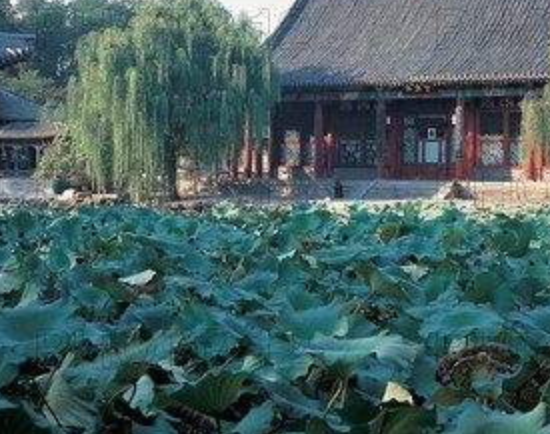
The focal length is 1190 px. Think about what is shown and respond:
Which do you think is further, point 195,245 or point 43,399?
point 195,245

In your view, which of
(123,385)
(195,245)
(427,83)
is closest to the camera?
(123,385)

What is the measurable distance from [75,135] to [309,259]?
20.8 m

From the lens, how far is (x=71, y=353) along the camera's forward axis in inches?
80.2

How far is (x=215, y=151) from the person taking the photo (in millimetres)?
24808

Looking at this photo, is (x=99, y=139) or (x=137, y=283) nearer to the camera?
(x=137, y=283)

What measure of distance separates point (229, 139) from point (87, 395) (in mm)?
23184

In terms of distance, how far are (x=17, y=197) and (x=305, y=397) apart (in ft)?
94.2

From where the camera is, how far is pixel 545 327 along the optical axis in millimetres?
2412

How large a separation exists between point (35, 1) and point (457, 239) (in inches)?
2106

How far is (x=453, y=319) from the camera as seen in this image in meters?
2.40

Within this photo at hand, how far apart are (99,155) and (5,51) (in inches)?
227

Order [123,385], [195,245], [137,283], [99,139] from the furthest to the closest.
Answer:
[99,139] > [195,245] > [137,283] > [123,385]

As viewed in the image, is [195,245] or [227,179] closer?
[195,245]

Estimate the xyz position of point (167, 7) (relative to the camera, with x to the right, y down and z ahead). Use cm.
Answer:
(-237, -460, 2577)

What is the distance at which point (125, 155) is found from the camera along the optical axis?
23.7 m

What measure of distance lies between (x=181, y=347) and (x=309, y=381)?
43 cm

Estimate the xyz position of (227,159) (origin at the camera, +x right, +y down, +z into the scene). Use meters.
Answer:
(-1.03, -1.24, 25.39)

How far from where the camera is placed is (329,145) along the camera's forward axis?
1190 inches

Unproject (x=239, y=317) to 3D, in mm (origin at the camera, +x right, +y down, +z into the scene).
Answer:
(-81, 223, 2662)

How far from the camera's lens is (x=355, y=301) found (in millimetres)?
3051

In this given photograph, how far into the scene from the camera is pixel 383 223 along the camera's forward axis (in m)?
6.10

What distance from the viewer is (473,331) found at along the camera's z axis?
239cm
